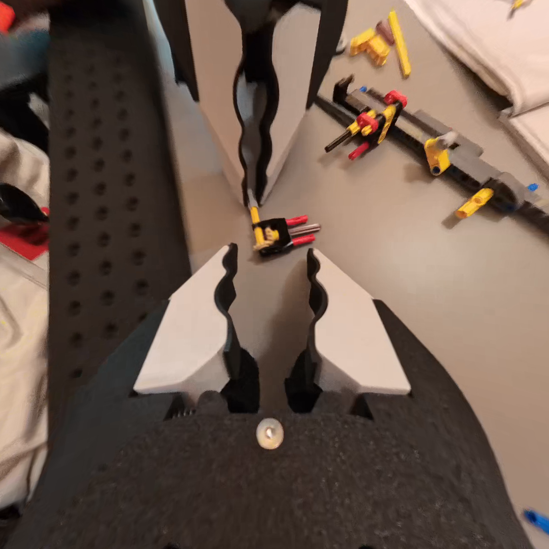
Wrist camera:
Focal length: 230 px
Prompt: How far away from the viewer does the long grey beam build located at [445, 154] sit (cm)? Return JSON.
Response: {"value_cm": 15.1}

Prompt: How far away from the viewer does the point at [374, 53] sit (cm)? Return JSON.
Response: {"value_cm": 19.2}

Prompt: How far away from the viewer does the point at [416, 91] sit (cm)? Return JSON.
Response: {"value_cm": 18.2}

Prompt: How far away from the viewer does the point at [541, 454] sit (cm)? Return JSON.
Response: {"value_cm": 11.9}

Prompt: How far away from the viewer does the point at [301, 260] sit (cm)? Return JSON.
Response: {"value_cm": 16.1}

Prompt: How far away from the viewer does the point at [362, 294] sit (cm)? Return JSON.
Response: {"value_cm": 9.6}

